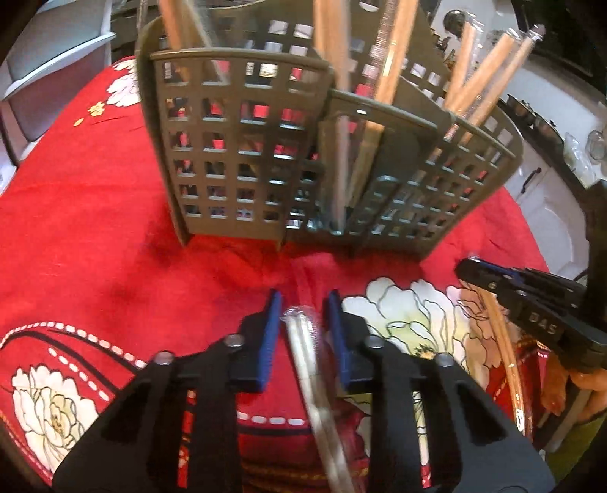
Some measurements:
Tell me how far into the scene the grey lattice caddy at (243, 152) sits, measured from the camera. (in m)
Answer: About 0.085 meters.
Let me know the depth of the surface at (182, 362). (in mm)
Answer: 66 millimeters from the camera.
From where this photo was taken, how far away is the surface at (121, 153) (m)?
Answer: About 0.151 meters.
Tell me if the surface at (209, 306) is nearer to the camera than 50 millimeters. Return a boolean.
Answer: false
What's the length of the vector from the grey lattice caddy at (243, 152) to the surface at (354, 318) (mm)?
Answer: 82 millimeters
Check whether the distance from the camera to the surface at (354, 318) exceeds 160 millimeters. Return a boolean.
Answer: false
